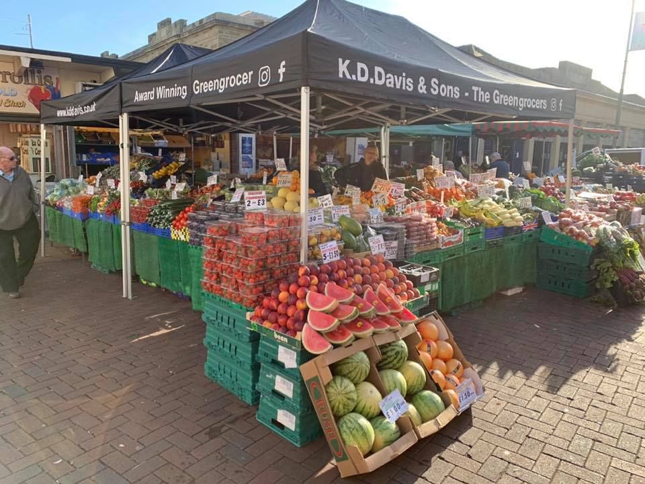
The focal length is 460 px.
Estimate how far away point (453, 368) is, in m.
3.652
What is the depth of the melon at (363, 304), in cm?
316.2
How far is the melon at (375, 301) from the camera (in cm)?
331.4
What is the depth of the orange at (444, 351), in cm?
370.5
